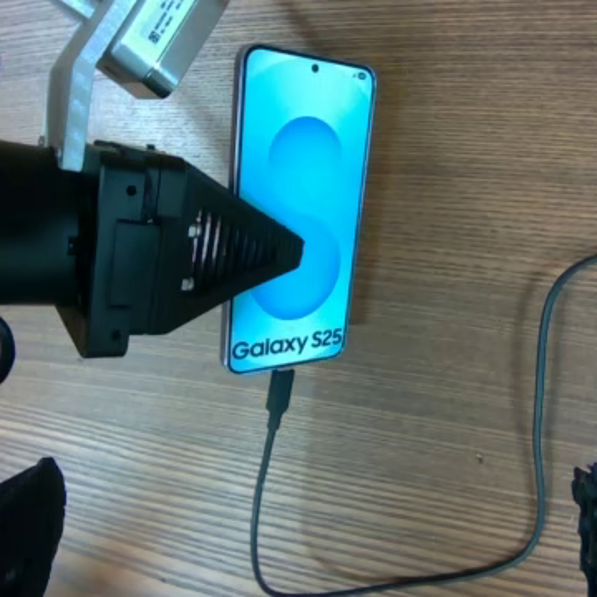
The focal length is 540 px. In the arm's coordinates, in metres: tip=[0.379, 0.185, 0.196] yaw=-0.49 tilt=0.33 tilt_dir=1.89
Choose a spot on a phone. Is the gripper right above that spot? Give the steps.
Phone: at (304, 93)
Spot straight below the gripper: (416, 287)
Offset right in the picture ~ -0.046 m
Offset up in the picture ~ 0.092 m
Picture right, in the arm's axes = (cos(yaw), sin(yaw)) = (cos(-0.49), sin(-0.49)) = (0.882, -0.471)
Picture up, in the arm's axes = (-sin(yaw), cos(yaw)) = (0.471, 0.882)
Move = offset right * picture right + offset up * picture up = -0.046 * (0.882, -0.471) + 0.092 * (0.471, 0.882) = (0.003, 0.103) m
New position = tip + move = (0.379, 0.185) + (0.003, 0.103) = (0.382, 0.288) m
Distance to move = sqrt(0.003**2 + 0.103**2) = 0.103 m
Lined up (within 0.02 m)? 0.103 >= 0.02, so no
